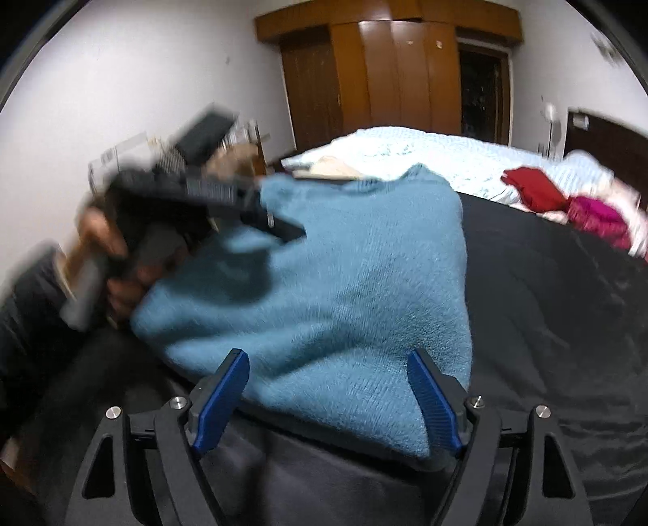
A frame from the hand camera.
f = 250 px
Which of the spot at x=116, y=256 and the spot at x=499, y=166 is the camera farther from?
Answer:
Probably the spot at x=499, y=166.
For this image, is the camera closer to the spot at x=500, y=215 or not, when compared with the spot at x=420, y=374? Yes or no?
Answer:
No.
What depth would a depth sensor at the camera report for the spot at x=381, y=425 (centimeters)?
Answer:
I'd say 8.9 cm.
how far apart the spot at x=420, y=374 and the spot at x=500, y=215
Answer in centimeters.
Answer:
Best guess: 30.9 cm.
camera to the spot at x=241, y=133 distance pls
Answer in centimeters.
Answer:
Depth: 223.5 cm.
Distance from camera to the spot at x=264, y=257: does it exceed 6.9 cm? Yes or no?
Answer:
Yes.
